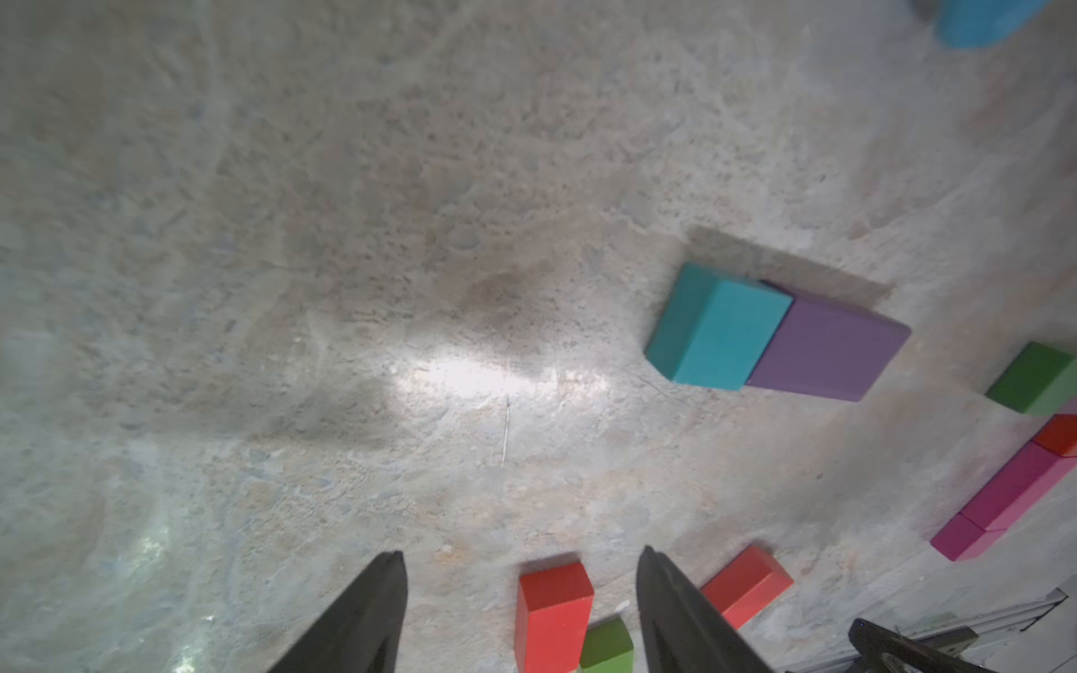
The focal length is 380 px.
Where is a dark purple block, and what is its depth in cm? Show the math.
Position in the image: (836, 344)
Opposite edges: (821, 396), (840, 301)
Size in the image = √((840 - 821)² + (396 - 301)²) = 97 px
Actual size ≈ 3.3 cm
Depth = focal length · actual size / size in the image = 380 · 3.3 / 97 = 12.9 cm
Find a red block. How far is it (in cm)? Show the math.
Position in the image: (753, 580)
Opposite edges: (729, 564), (765, 606)
Size in the image = √((765 - 729)² + (606 - 564)²) = 55 px
Actual size ≈ 3.0 cm
Depth = focal length · actual size / size in the image = 380 · 3.0 / 55 = 20.7 cm
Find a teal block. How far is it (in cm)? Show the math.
Position in the image: (723, 314)
Opposite edges: (693, 384), (740, 277)
Size in the image = √((740 - 693)² + (384 - 277)²) = 117 px
Actual size ≈ 3.0 cm
Depth = focal length · actual size / size in the image = 380 · 3.0 / 117 = 9.7 cm
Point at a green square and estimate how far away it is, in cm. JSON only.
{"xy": [607, 643], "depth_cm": 19.0}
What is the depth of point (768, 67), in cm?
8.9
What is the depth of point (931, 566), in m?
0.30
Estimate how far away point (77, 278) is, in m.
0.07
